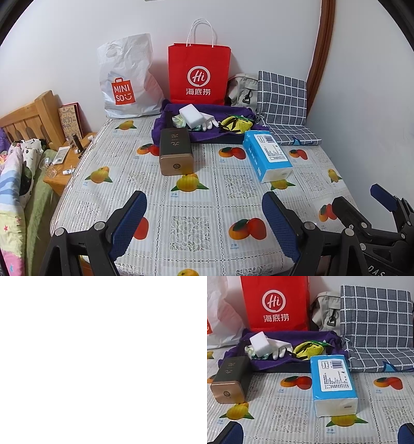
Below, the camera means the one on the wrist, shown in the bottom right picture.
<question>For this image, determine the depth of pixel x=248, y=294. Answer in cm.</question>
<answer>Roughly 61.1 cm.</answer>
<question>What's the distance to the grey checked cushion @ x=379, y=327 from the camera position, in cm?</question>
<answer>Roughly 58.4 cm.</answer>
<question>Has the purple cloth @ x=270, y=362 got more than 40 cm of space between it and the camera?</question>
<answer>Yes.</answer>
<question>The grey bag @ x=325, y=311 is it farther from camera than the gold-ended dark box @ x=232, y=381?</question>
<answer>Yes.</answer>
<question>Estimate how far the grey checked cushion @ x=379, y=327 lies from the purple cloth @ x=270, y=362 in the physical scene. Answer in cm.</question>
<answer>Roughly 37.6 cm.</answer>
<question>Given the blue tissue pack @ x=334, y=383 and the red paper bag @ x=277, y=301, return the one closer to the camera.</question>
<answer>The blue tissue pack.</answer>
